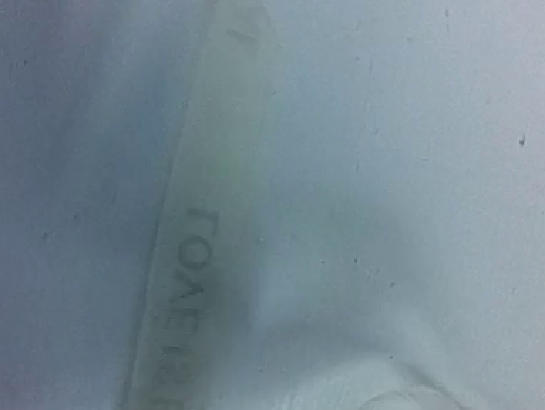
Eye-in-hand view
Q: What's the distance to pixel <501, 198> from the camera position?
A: 18.3 cm
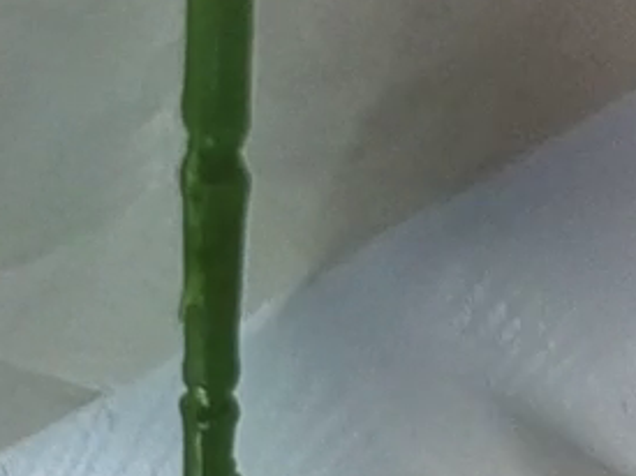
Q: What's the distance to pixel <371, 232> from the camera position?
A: 12.9 cm
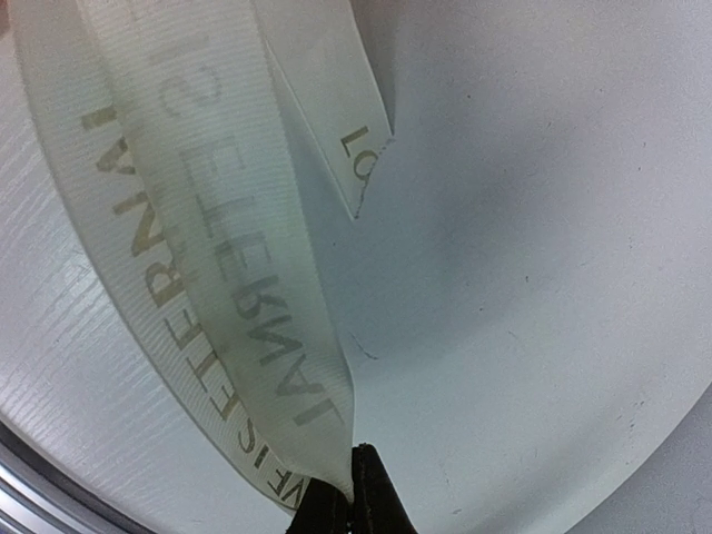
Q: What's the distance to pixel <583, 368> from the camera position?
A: 18.7 cm
